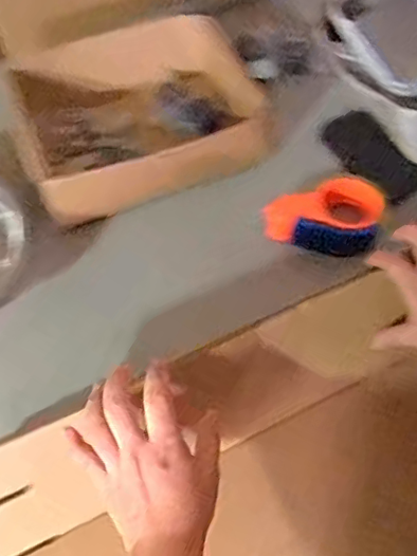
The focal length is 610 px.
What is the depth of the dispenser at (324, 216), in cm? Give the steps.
Edge pixels: (262, 215), (383, 215)
Physical size ≈ 15.2 cm
Apparent size = 383 - 262 = 121 px
Distance = focal length · physical size / apparent size = 610 · 15.2 / 121 = 76.6 cm
